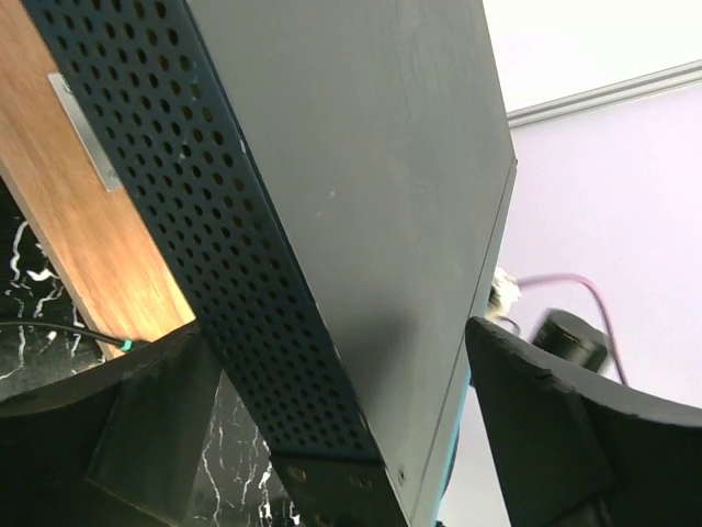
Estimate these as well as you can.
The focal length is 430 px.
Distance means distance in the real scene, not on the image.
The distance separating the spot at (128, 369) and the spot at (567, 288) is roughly ninety centimetres.
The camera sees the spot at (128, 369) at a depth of nine centimetres.
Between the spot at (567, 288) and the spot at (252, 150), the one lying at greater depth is the spot at (567, 288).
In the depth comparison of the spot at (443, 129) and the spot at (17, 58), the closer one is the spot at (443, 129).
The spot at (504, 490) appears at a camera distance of eleven centimetres.
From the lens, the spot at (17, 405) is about seven centimetres away.
